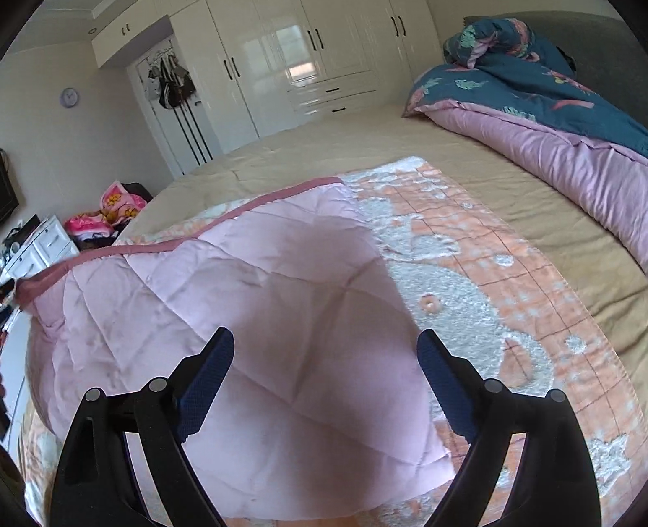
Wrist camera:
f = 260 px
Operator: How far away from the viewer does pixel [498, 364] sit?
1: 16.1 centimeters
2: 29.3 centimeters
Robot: 1
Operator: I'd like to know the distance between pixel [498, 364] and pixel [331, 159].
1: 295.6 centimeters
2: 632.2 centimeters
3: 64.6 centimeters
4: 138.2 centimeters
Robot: 3
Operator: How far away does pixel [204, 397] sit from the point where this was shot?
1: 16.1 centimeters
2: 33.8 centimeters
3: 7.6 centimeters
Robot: 3
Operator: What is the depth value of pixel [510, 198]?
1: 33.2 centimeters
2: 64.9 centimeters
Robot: 1
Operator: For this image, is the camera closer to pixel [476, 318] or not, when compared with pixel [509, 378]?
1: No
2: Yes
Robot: 1
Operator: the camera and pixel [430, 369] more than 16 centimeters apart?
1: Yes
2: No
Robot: 2
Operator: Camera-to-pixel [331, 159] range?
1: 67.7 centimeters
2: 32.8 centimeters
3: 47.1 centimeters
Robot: 1
